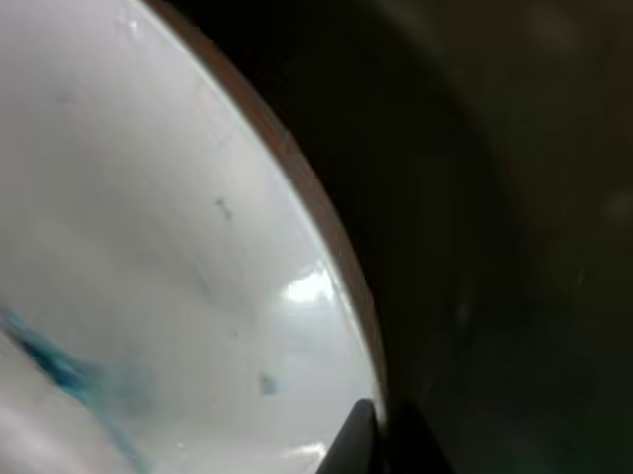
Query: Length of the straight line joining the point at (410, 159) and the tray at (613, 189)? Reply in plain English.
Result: Straight-line distance, the point at (410, 159) to the tray at (613, 189): 36 millimetres.
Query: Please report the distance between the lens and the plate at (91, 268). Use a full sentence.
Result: The plate at (91, 268) is at a depth of 117 millimetres.
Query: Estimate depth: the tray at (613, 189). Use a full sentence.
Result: Along the camera's viewing axis, the tray at (613, 189) is 83 millimetres out.
